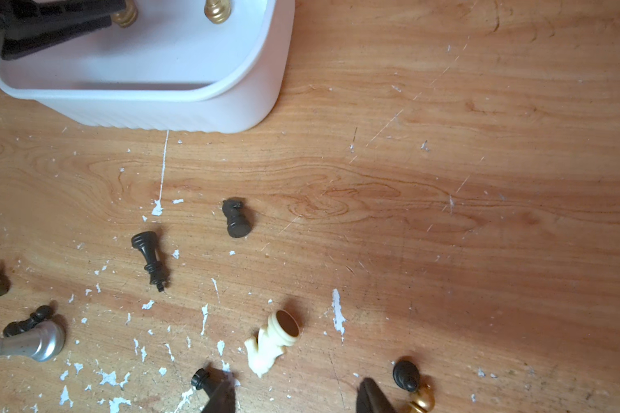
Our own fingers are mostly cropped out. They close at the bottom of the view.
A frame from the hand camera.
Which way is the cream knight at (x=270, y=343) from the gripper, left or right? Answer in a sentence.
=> To center on the cream knight at (x=270, y=343), the arm must translate left.
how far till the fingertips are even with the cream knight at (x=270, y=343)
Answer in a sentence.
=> The gripper's remaining advance to be level with the cream knight at (x=270, y=343) is 0.072 meters.
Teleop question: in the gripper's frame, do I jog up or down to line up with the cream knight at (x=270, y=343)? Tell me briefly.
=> The gripper should go down.
